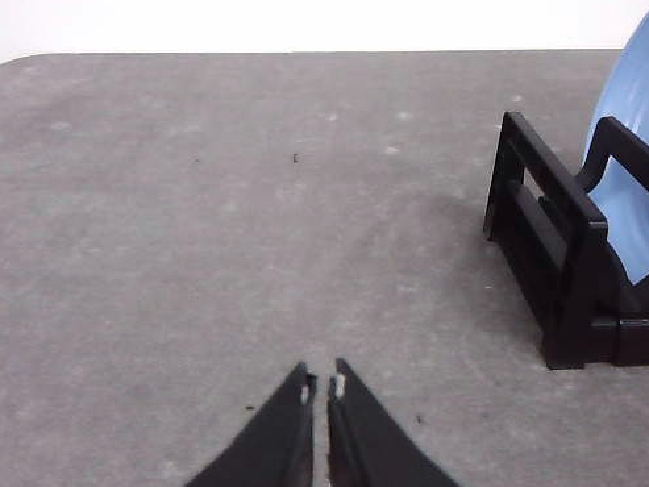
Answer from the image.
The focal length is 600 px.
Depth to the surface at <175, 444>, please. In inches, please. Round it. 10 inches.
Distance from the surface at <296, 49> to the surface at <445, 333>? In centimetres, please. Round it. 49 centimetres.
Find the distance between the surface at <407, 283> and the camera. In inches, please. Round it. 13 inches.
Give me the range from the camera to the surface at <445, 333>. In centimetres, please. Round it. 30 centimetres.
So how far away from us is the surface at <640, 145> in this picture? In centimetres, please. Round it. 30 centimetres.
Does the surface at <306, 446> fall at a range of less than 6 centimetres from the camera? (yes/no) No.
